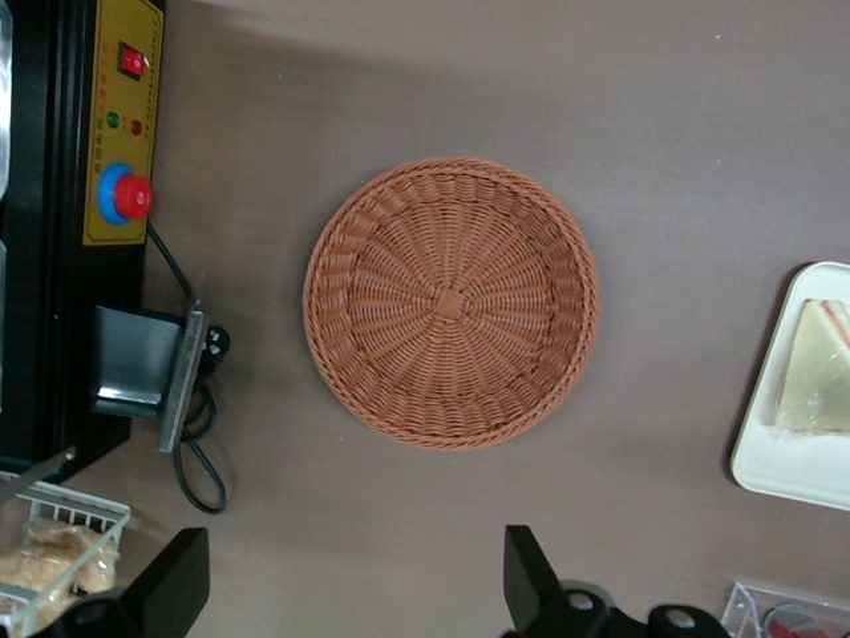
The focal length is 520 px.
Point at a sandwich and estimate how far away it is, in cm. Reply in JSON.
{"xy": [813, 386], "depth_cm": 55.5}
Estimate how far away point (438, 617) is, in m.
0.628
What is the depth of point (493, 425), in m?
0.535
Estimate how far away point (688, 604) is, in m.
0.616
